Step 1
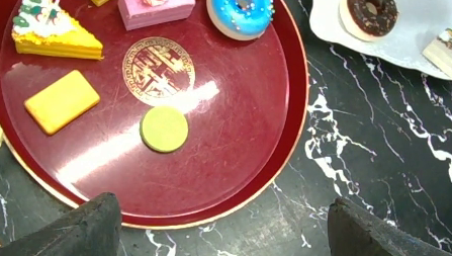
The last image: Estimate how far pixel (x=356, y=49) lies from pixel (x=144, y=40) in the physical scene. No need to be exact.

9 inches

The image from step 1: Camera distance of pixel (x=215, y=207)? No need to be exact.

16 inches

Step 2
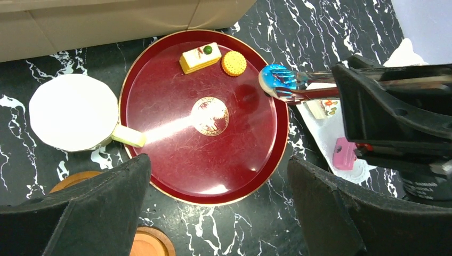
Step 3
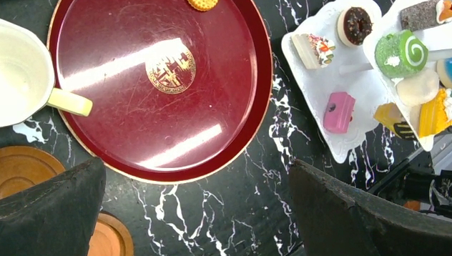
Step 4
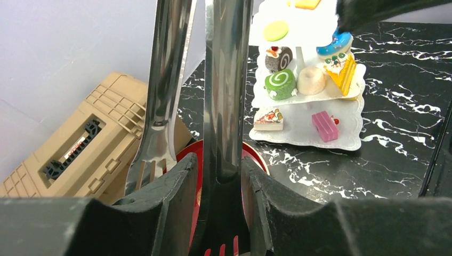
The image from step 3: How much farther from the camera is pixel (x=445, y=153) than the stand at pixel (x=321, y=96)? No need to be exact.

9 inches

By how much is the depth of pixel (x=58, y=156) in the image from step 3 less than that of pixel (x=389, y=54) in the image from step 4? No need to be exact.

9 inches

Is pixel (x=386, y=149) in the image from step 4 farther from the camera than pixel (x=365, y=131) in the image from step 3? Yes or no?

no

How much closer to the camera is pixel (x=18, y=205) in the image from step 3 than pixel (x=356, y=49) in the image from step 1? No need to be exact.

16 inches

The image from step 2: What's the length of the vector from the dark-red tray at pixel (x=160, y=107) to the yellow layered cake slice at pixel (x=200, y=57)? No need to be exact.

4 inches

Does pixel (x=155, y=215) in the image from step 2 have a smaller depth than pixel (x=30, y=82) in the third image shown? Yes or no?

no

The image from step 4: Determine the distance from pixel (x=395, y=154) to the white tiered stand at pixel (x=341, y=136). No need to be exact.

4 inches

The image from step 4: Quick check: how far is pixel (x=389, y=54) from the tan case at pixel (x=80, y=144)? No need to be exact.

30 inches

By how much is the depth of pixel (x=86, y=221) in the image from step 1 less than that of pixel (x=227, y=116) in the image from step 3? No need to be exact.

13 inches

